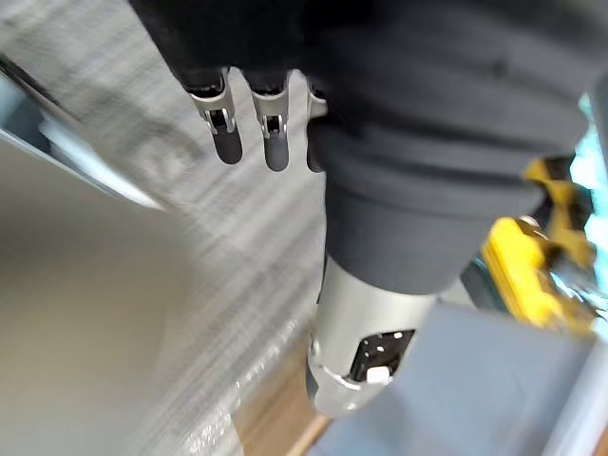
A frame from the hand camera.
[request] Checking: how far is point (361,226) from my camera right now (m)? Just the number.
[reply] 0.077
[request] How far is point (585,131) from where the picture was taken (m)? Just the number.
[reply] 0.061
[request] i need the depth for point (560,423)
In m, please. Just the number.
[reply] 0.350
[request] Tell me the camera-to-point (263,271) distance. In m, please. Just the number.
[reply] 0.594
